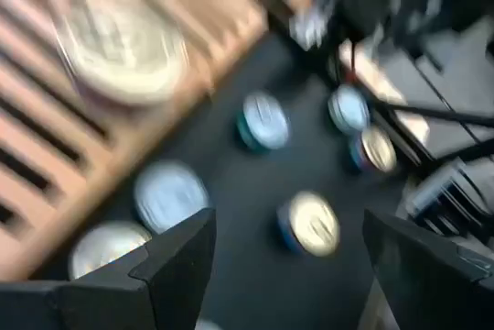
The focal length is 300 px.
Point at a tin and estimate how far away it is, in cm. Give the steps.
Position in the image: (116, 237)
Edges: (69, 261), (140, 225)
Size in pixels = sqrt((140 - 69)^2 + (261 - 225)^2) = 80 px
Physical size ≈ 8.9 cm
Depth = focal length * physical size / size in pixels = 300 * 8.9 / 80 = 33.4 cm
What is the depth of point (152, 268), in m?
0.061
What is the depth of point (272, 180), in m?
0.480
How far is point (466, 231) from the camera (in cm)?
70.9
